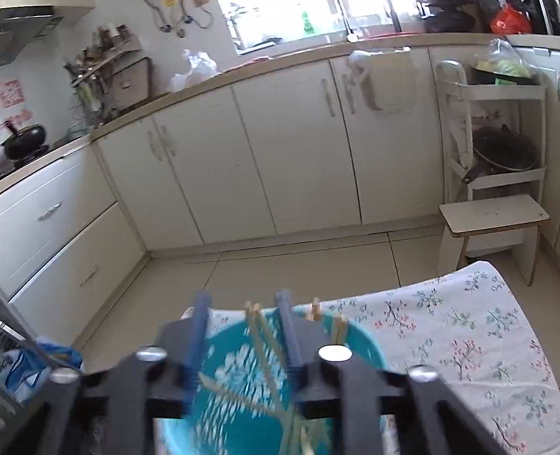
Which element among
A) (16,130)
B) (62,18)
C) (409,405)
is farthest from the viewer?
(62,18)

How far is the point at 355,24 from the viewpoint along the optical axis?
1218mm

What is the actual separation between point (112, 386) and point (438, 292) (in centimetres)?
39.6

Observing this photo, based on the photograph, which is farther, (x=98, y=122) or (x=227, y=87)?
(x=98, y=122)

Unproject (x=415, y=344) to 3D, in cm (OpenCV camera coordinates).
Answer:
(16.6, 13.8, 30.4)

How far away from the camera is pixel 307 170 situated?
3.681 feet

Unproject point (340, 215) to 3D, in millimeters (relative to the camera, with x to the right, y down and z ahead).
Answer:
(251, -51, 1204)

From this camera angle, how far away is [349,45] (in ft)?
2.763

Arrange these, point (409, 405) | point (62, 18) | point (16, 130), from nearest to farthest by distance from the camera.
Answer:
point (409, 405) → point (16, 130) → point (62, 18)

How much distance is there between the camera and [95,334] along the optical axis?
1.068 meters

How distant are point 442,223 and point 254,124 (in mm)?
892

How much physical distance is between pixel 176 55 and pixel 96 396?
178.8 cm

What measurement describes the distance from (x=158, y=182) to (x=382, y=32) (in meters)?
1.353

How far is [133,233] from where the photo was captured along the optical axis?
141.7 centimetres

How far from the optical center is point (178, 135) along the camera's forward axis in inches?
44.01

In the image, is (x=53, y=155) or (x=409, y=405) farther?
(x=53, y=155)

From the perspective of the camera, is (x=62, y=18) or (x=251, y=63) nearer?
(x=251, y=63)

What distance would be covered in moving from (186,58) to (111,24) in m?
0.689

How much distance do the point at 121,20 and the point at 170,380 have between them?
2.007m

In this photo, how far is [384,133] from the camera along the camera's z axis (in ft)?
3.235

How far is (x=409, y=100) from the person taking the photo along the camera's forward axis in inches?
32.31

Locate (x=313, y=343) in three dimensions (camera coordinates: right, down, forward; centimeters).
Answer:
(1.2, 3.8, 9.0)

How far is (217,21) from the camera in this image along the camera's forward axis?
1.290 metres
